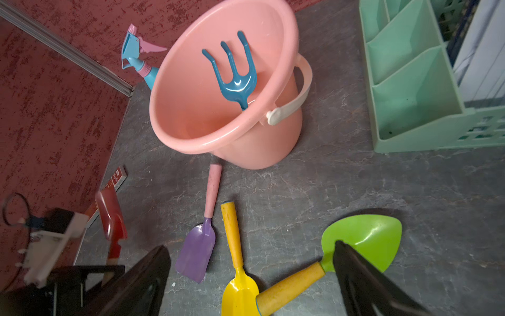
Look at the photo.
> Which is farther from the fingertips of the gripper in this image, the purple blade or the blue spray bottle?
the blue spray bottle
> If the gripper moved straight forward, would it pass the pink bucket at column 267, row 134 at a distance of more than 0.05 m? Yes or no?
no
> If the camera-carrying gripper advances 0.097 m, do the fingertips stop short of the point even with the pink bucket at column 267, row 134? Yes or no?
yes
